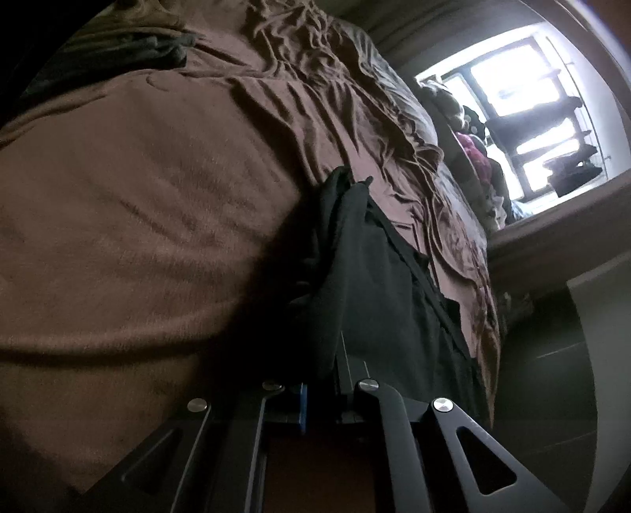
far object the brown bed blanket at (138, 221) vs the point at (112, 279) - The brown bed blanket at (138, 221).
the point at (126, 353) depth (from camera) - 92 mm.
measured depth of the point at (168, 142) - 148 mm.
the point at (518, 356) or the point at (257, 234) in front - The point at (257, 234).
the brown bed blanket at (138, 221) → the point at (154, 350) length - 80 mm.
